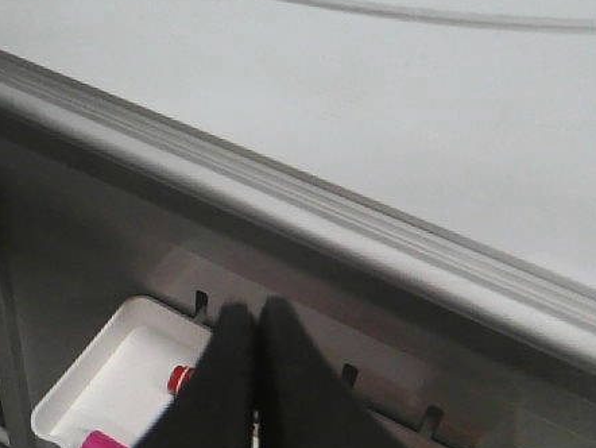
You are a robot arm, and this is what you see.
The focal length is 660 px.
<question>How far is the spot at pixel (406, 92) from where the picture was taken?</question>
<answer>about 8.1 inches</answer>
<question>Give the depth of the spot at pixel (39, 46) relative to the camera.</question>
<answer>about 9.3 inches</answer>
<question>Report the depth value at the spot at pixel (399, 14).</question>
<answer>about 8.2 inches</answer>
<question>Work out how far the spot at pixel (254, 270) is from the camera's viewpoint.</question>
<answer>about 10.1 inches</answer>
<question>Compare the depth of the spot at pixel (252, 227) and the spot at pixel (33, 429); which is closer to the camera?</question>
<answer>the spot at pixel (252, 227)</answer>
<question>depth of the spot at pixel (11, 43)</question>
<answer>about 9.4 inches</answer>
